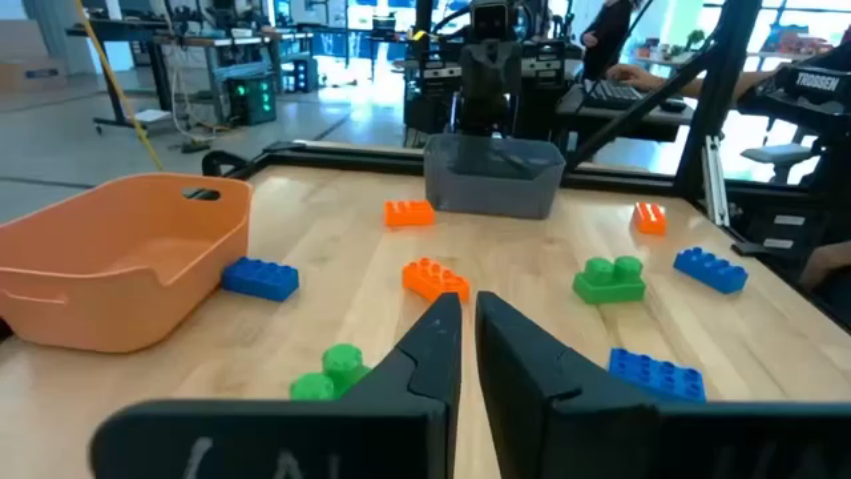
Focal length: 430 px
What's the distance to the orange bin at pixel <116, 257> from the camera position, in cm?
about 43.3 centimetres
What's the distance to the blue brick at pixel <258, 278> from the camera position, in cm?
about 39.9 centimetres
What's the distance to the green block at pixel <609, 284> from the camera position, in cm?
about 42.3 centimetres
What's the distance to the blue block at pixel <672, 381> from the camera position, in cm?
about 30.6 centimetres
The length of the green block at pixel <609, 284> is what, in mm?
about 65 millimetres
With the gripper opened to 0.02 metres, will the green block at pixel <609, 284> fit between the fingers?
no
